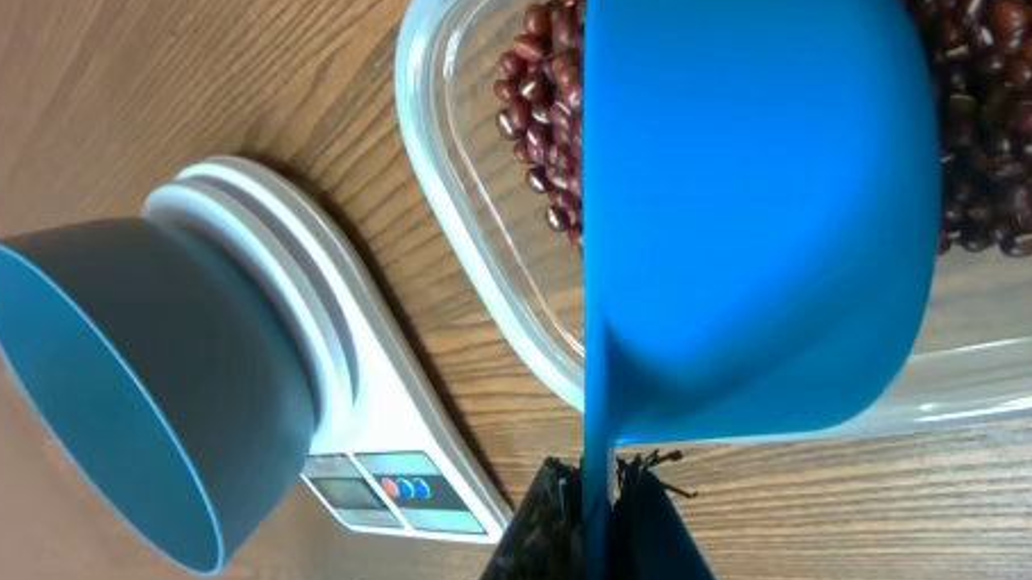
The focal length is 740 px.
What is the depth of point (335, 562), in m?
0.516
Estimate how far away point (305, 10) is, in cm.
28.4
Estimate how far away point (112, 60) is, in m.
0.385
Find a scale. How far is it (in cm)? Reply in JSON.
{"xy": [398, 481], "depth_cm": 36.4}
